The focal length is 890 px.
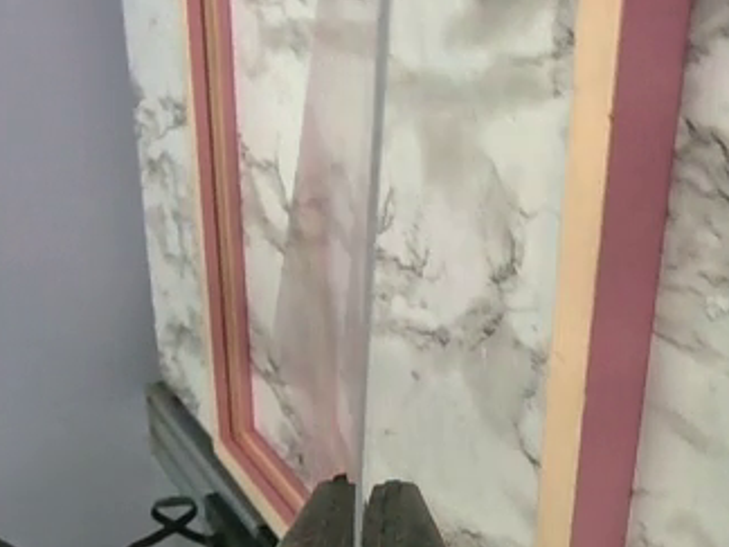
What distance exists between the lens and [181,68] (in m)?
0.566

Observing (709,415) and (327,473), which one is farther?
(327,473)

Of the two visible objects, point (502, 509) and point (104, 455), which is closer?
point (502, 509)

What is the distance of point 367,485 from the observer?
391 millimetres

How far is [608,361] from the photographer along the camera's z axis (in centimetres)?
21.4

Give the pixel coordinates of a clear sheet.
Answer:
(347, 244)

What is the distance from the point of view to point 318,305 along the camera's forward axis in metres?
0.420

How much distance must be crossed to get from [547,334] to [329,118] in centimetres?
16.1

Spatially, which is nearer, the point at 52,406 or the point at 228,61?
the point at 228,61

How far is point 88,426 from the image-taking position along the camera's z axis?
2.593ft

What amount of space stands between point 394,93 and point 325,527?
0.233 meters

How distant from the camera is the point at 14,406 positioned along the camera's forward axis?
0.758 metres

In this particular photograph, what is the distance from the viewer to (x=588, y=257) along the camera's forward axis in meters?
0.207

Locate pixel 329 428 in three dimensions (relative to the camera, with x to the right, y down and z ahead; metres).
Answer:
(-0.017, 0.076, 0.428)

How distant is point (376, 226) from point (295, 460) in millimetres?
178

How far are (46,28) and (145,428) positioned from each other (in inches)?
13.66

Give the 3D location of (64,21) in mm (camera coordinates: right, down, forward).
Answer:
(-229, -190, 713)

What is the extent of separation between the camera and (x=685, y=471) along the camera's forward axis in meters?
0.213
